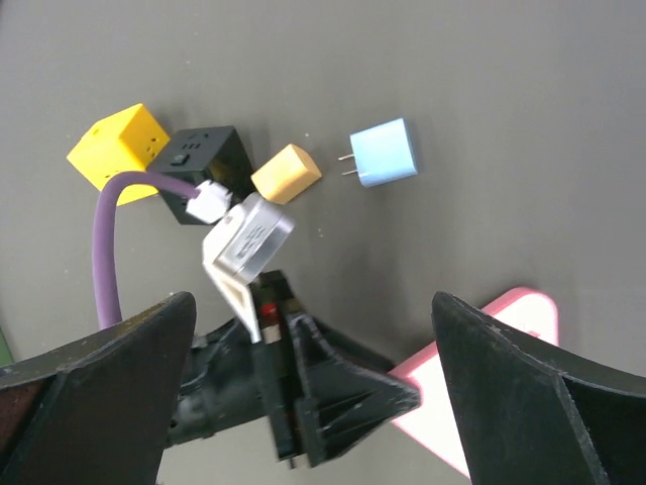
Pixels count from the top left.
camera distance difference the spot at (197, 349) vs the spot at (488, 360) ... 12.8 centimetres
distance camera to the spot at (3, 337) ... 48.0 centimetres
the spot at (614, 240)/the spot at (125, 154) closer to camera ... the spot at (614, 240)
range to the spot at (57, 181) ... 45.1 centimetres
distance camera to the spot at (578, 448) ... 6.5 centimetres
